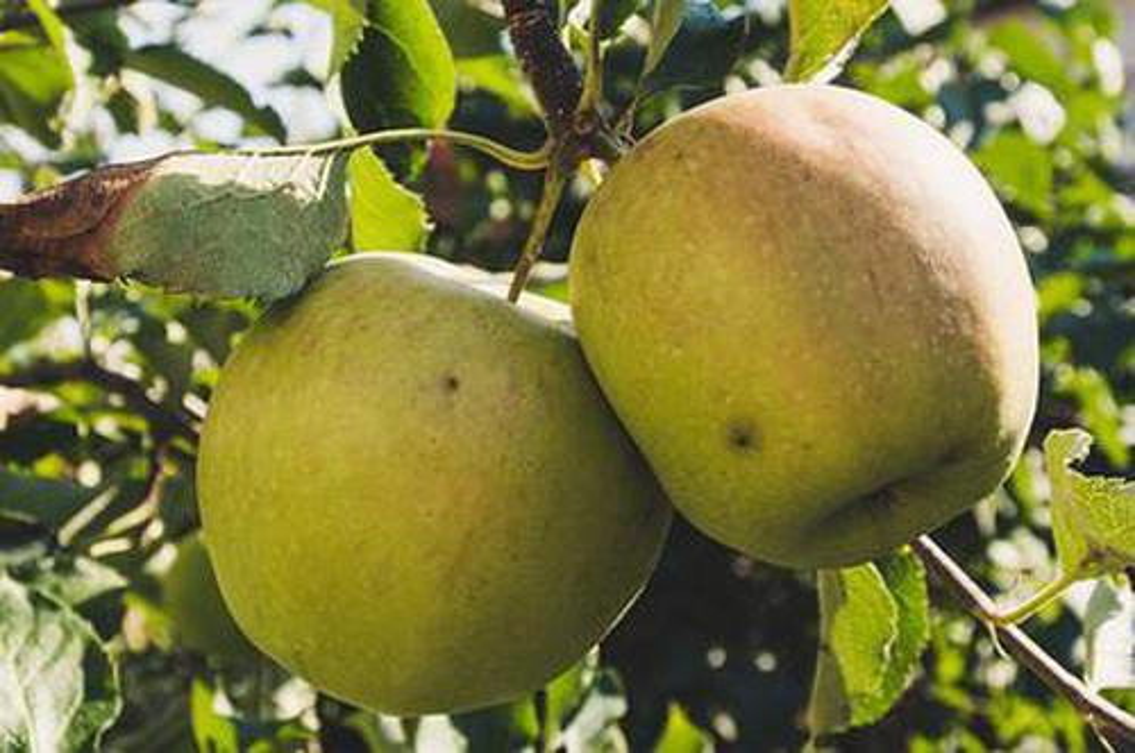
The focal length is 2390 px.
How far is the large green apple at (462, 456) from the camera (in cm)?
34.9
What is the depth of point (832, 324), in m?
0.33
